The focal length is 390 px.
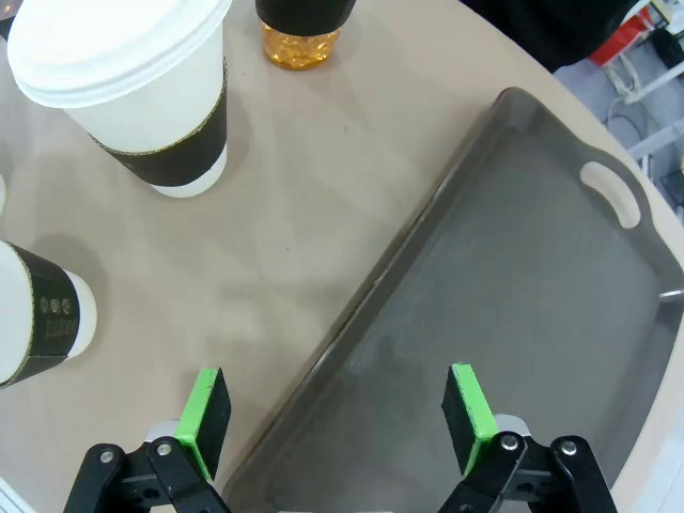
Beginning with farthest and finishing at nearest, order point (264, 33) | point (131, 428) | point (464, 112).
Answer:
1. point (464, 112)
2. point (264, 33)
3. point (131, 428)

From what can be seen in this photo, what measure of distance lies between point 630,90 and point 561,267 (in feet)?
6.840

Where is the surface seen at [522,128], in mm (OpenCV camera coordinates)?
(153, -118, 291)

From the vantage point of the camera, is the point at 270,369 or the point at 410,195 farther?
the point at 410,195

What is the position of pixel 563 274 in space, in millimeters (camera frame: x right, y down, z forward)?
(181, 6, 281)

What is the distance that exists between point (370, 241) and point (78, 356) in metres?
0.217

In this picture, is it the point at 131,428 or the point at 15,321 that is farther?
the point at 131,428

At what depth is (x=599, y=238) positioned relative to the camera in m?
0.295

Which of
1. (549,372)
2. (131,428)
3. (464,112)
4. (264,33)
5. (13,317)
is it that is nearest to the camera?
(13,317)

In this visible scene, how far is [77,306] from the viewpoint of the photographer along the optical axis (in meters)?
0.188

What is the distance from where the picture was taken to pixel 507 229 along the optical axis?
277 millimetres

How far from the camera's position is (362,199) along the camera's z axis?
10.34 inches

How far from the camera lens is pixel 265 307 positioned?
0.793 ft

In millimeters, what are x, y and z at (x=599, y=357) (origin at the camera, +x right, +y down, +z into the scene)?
(223, 79, 279)

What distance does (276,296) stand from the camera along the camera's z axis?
0.244 metres

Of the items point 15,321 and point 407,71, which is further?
point 407,71

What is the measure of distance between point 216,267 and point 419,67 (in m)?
0.225

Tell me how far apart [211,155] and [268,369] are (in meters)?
0.134

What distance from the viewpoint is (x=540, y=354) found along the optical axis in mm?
268

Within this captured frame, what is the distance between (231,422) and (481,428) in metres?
0.180

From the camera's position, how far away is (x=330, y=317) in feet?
0.812

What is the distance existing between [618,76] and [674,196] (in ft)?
2.400

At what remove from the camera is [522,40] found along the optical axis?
0.380 metres
